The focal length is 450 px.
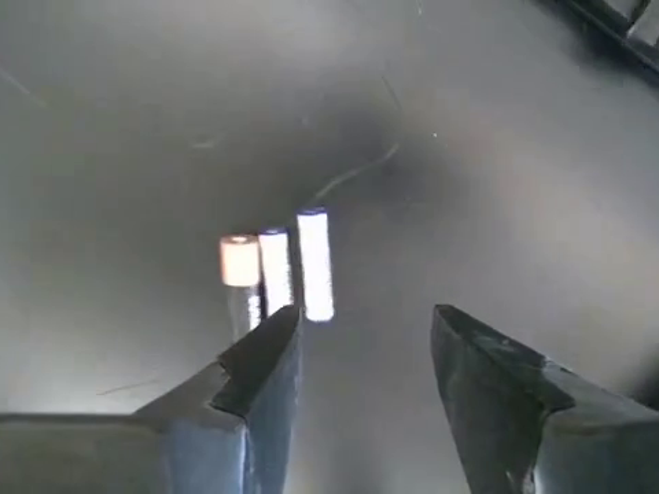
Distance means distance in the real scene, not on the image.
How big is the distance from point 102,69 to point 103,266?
7.4 cm

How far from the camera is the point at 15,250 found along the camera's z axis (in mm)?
175

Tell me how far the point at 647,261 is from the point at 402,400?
0.108m

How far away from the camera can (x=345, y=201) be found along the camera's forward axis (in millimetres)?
163

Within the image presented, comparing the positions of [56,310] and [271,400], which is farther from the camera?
[56,310]

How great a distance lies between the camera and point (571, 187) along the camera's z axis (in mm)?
159

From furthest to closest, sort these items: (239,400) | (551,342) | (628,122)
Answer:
(551,342) → (628,122) → (239,400)

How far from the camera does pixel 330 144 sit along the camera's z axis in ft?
0.515

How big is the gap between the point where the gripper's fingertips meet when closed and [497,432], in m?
0.041

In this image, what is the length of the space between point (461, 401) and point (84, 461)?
0.072 meters

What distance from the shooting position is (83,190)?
165 millimetres

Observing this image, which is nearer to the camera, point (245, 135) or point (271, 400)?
point (271, 400)

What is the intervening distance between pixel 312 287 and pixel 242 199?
4.2 centimetres

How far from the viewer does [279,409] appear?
3.30 inches

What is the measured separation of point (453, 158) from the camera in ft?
0.515

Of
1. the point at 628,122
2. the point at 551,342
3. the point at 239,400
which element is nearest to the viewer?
the point at 239,400

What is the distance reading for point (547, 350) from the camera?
180mm

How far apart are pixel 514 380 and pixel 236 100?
12.6cm

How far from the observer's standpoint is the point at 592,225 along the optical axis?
16.3 cm

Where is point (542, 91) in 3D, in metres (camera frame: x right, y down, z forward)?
(0.071, -0.052, 0.149)

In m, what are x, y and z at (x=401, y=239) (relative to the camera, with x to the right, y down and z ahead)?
(0.027, -0.003, 0.167)

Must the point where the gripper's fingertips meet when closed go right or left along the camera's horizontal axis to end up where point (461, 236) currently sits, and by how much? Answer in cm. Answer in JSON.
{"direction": "right", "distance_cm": 4.1}

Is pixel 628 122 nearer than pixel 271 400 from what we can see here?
No

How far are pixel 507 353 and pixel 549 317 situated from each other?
0.366 feet

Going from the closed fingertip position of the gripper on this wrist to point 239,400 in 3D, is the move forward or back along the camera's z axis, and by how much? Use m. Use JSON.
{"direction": "back", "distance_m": 0.047}

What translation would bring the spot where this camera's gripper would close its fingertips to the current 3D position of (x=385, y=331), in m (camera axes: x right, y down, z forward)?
(0.014, 0.015, 0.070)

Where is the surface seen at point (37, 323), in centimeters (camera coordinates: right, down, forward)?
(-12.4, 3.2, 18.6)
